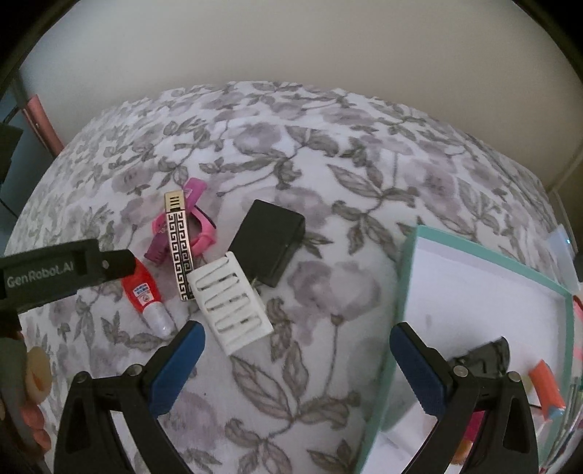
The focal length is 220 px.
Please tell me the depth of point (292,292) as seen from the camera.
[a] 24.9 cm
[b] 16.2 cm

b

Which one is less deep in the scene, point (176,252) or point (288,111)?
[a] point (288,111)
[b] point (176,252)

b

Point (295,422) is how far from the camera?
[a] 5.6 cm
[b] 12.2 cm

b

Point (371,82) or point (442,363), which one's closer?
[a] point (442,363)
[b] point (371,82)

a

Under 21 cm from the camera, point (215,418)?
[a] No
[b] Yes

b

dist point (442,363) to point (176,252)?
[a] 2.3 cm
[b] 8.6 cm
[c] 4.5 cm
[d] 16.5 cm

d

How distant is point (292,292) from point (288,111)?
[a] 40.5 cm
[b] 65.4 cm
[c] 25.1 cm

c

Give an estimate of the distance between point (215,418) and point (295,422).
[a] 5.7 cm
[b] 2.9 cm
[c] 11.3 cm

a

